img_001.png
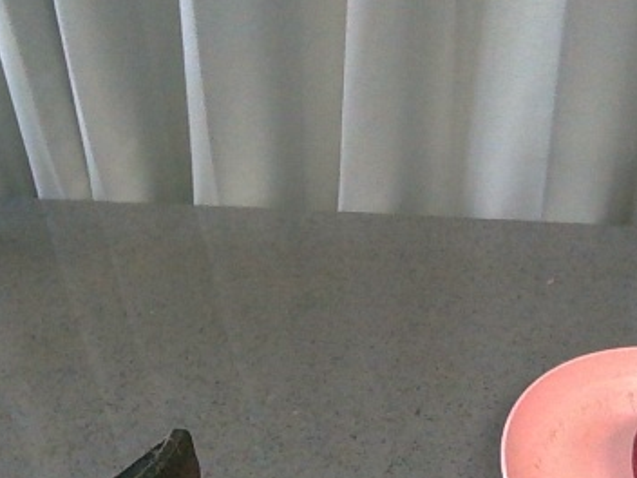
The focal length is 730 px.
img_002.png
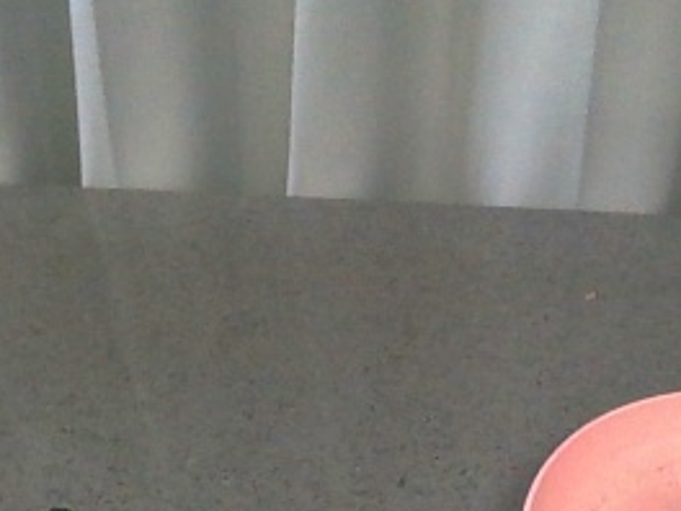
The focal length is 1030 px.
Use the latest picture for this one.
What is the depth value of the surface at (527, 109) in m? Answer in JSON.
{"estimate_m": 0.706}

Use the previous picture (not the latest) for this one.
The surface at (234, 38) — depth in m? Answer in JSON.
{"estimate_m": 0.690}

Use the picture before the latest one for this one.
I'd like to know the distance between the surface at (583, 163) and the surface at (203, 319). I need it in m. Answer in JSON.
{"estimate_m": 0.387}

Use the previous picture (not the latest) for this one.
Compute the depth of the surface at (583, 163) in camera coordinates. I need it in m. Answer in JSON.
{"estimate_m": 0.687}

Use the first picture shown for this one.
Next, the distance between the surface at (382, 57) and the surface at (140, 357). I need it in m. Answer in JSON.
{"estimate_m": 0.337}

